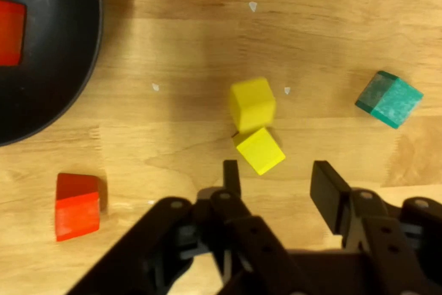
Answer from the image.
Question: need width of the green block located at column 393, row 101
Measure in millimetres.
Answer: About 40 millimetres

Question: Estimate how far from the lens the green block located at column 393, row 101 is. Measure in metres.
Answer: About 0.250 metres

